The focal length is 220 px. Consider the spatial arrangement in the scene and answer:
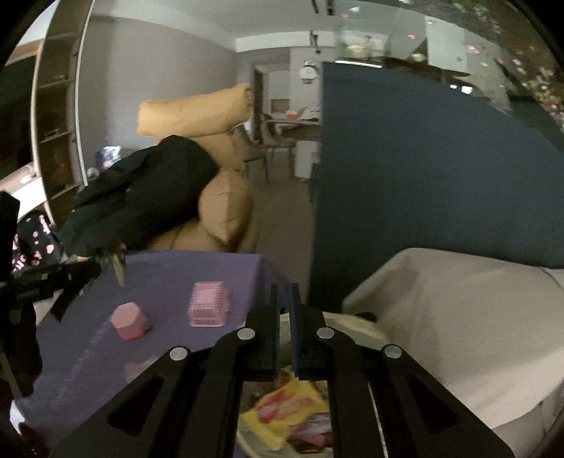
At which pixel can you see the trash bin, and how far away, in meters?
(356, 326), 0.292 meters

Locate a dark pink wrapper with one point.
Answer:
[313, 432]

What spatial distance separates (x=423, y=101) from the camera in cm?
21.5

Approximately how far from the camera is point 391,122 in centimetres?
24.7

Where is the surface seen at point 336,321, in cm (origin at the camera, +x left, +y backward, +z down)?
(-8.5, -31.7, 13.2)

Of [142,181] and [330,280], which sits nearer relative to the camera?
[330,280]

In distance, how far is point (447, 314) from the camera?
0.18 meters

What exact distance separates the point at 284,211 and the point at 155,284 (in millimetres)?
1819

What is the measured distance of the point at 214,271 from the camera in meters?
0.44

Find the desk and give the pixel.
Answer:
(175, 275)

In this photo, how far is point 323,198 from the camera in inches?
13.22

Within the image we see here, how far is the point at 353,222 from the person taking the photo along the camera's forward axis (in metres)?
0.34

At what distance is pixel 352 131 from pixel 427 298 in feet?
0.79

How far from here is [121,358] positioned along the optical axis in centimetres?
24.2

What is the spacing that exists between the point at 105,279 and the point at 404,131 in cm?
68.7

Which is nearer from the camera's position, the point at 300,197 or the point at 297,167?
the point at 300,197

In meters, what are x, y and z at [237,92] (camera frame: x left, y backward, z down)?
(0.218, -0.869, -0.693)

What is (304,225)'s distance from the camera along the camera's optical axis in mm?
1916

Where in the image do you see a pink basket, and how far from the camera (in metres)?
(209,309), 0.312 metres

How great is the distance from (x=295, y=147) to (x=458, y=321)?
9.960 ft

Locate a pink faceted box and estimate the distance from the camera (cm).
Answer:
[129,321], 27.7 cm

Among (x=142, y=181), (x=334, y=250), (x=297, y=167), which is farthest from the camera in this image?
(x=297, y=167)
